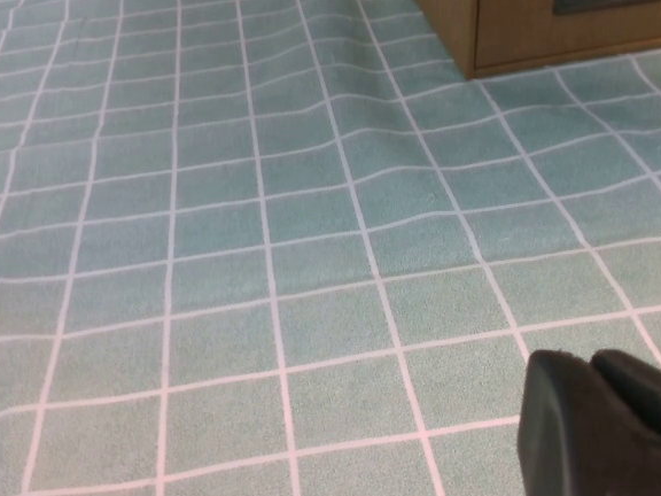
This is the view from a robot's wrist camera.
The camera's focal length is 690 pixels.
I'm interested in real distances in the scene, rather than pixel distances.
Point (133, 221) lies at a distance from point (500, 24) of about 239 mm.
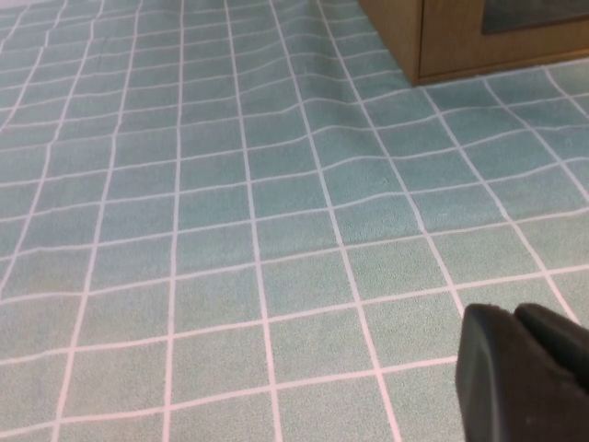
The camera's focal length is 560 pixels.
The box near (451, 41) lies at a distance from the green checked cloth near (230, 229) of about 220 mm.
